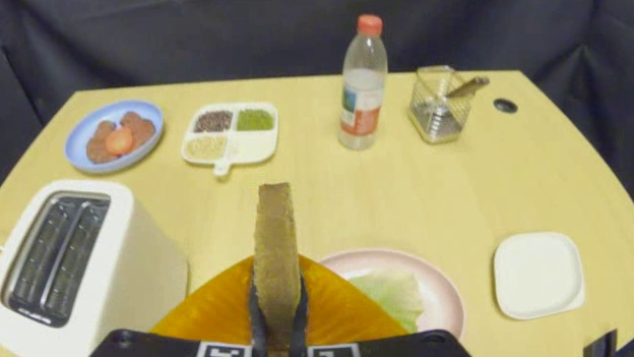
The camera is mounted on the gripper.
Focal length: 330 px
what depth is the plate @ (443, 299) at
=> Approx. 0.329 metres.
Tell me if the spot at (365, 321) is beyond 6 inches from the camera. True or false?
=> False.
